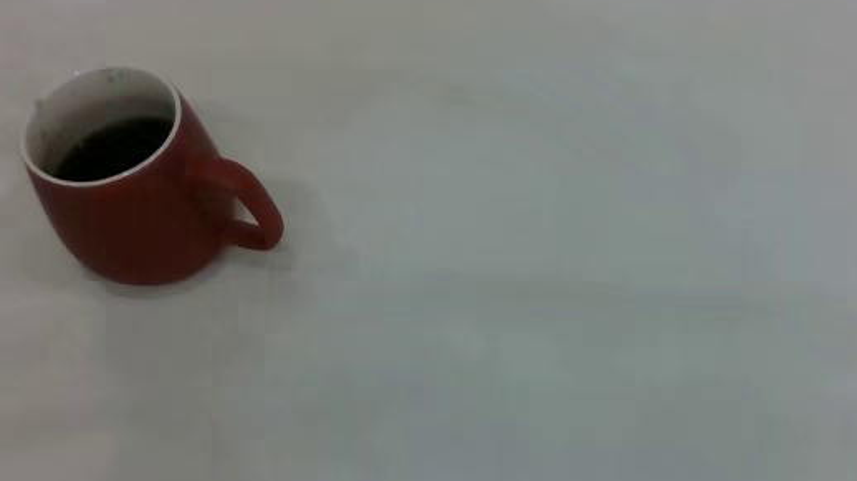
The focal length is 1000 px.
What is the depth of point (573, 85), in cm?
64.8
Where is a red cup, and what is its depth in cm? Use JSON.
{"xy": [133, 195], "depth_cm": 50.4}
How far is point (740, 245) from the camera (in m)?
0.585
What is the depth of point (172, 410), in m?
0.530
